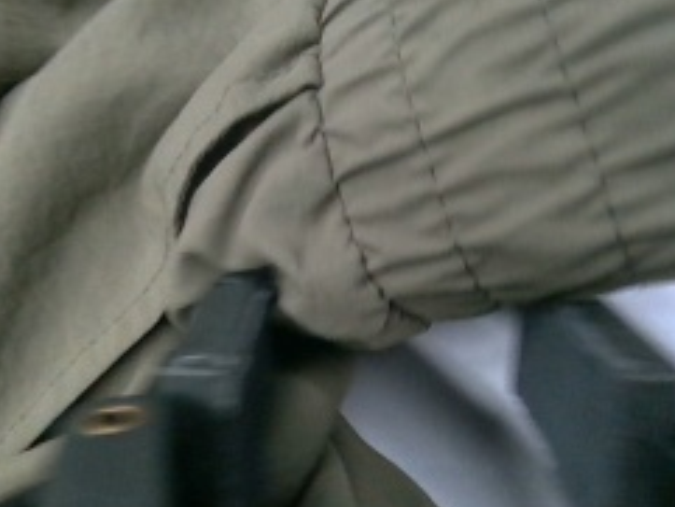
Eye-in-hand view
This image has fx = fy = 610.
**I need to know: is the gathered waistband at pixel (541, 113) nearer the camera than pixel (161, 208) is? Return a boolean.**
true

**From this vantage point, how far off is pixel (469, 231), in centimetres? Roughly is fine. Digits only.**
7

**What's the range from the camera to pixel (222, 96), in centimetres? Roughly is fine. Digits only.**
9

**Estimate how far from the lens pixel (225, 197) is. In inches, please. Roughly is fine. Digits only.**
4

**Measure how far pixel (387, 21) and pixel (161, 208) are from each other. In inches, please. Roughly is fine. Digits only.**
2

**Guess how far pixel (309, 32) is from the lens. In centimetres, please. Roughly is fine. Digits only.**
9

